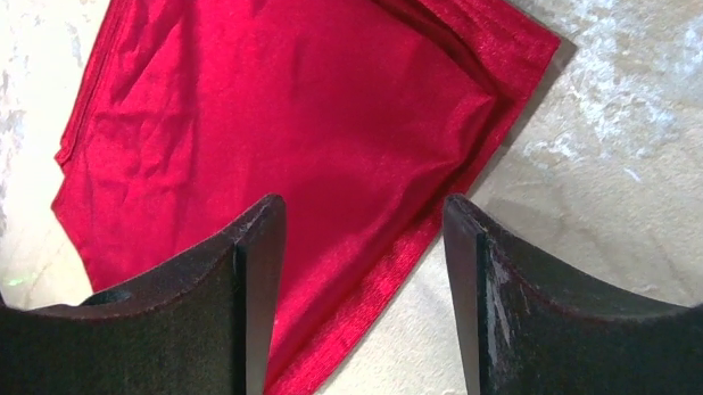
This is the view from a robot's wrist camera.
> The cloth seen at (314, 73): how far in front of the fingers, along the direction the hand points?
6.6 cm.
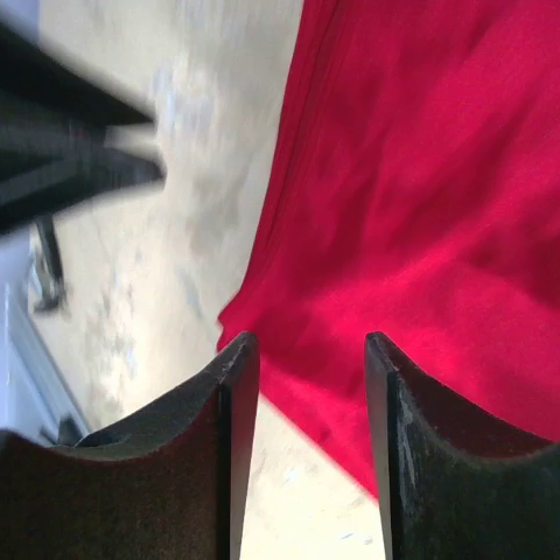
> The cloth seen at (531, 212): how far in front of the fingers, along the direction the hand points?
4.0 cm.
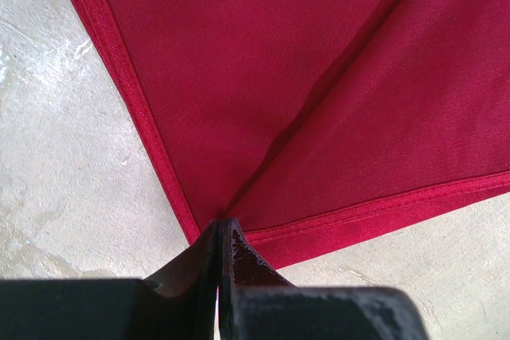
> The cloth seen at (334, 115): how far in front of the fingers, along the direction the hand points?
3.1 cm.
